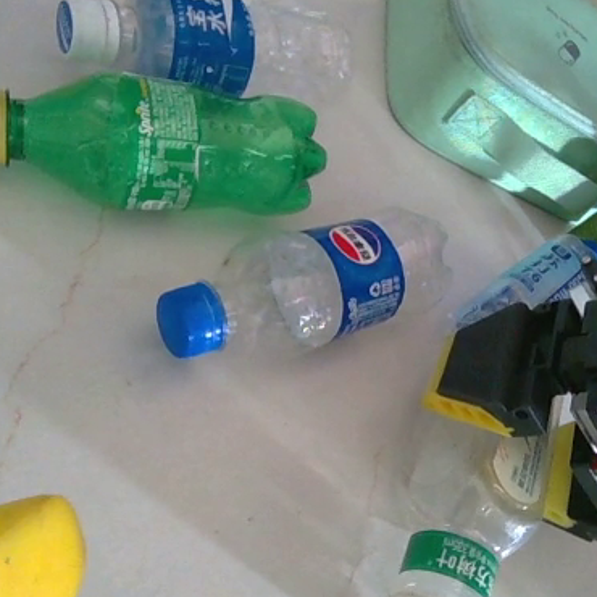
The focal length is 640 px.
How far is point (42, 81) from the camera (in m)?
0.320
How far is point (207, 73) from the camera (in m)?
0.328
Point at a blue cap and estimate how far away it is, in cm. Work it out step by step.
Location: (189, 312)
Endpoints: (183, 288), (201, 353)
Apparent size = sqrt((201 - 183)^2 + (353 - 288)^2) = 67 px
True size ≈ 2.8 cm
Depth = focal length * true size / apparent size = 640 * 2.8 / 67 = 26.7 cm
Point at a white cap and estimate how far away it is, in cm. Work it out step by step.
Location: (86, 21)
Endpoints: (57, 31), (120, 31)
Apparent size = 120 - 57 = 63 px
True size ≈ 3.0 cm
Depth = focal length * true size / apparent size = 640 * 3.0 / 63 = 30.5 cm
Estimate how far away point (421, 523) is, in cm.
28.7
